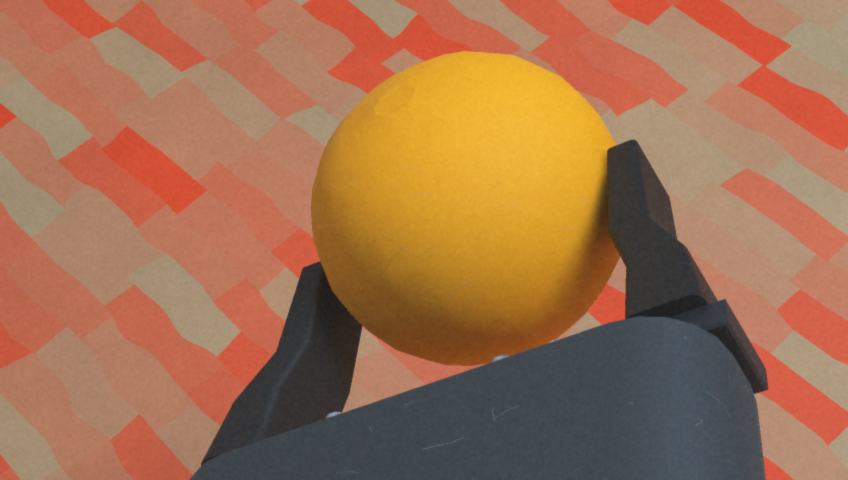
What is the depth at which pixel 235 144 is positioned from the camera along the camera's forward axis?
59.7 centimetres

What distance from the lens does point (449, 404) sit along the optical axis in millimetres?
239

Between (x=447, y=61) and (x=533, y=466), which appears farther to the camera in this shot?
(x=447, y=61)

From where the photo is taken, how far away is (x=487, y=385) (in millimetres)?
237

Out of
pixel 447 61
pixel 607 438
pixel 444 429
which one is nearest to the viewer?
pixel 607 438

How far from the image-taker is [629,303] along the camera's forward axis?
246mm

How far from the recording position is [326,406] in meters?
0.30

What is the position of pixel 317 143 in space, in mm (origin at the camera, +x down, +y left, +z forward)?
(-40, 44, 593)

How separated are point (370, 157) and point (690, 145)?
1.039ft

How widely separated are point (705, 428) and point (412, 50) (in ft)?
1.40

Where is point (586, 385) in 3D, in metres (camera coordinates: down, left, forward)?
(0.023, -0.025, 0.225)

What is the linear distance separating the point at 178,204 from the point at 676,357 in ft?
1.25

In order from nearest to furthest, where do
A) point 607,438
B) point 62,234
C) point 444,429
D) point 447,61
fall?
1. point 607,438
2. point 444,429
3. point 447,61
4. point 62,234

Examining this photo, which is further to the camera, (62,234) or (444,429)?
(62,234)

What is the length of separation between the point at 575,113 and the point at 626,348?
0.07 m

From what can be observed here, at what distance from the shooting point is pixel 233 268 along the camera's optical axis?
55.7 cm

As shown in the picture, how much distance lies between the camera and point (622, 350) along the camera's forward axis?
22.7cm

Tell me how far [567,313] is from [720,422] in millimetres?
74

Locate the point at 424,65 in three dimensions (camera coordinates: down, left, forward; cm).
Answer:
(-3.6, 0.0, 29.7)

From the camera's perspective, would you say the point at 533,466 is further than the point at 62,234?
No

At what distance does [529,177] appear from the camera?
27.4cm

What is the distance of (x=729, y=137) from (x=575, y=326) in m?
0.11

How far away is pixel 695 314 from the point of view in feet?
0.78
